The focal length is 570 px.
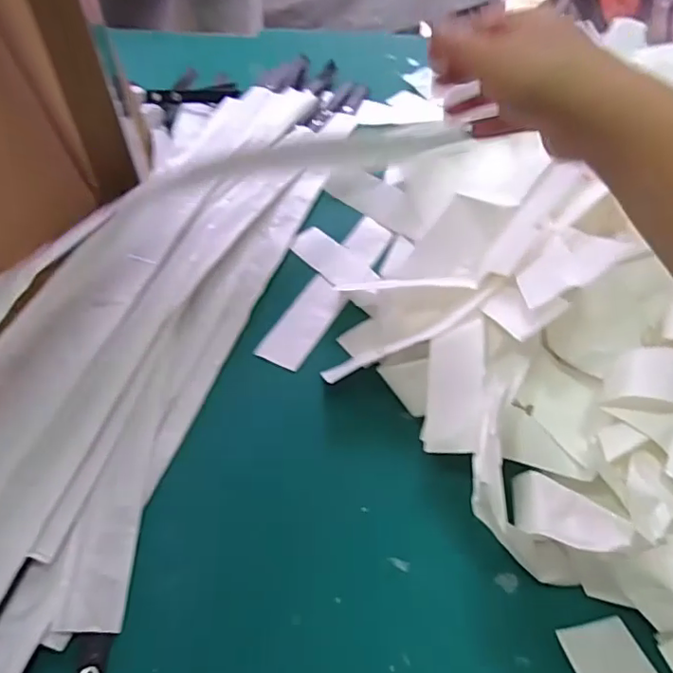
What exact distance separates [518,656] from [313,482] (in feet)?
0.611

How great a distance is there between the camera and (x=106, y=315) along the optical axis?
509mm

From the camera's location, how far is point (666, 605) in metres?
0.344

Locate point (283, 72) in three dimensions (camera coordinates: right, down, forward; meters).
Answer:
(-0.083, -0.419, 0.911)

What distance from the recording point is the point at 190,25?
5.181 feet

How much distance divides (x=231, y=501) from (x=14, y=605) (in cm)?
15.4

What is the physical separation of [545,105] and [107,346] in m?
0.385

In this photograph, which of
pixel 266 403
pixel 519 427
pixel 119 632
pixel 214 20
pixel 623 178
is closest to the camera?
pixel 623 178

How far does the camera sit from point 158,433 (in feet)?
1.565

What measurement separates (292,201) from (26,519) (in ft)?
1.476

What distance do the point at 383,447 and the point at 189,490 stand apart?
6.22 inches

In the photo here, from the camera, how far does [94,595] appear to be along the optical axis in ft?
1.300

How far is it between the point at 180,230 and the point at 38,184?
0.569 feet

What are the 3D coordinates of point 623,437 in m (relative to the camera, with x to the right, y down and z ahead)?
(0.195, 0.069, 0.391)

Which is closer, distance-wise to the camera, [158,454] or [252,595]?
[252,595]

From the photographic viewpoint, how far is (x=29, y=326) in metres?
0.476

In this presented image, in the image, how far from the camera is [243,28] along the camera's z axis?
1569 mm

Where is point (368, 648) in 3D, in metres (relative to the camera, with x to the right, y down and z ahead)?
(0.021, 0.206, 0.379)

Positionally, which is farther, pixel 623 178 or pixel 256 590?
pixel 256 590

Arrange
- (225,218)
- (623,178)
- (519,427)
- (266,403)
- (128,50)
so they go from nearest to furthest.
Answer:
1. (623,178)
2. (519,427)
3. (266,403)
4. (225,218)
5. (128,50)

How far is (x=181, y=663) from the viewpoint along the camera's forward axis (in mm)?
372

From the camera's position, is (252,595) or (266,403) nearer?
(252,595)

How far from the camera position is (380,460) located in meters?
0.465
